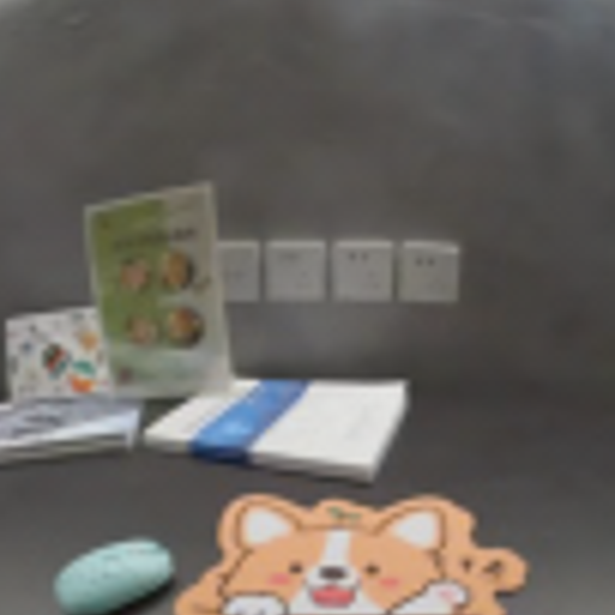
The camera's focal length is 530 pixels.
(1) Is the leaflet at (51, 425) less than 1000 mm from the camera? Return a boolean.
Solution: True
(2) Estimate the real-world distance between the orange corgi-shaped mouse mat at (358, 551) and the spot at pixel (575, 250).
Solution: Around 615 mm.
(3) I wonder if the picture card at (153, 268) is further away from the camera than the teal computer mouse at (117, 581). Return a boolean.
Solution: True
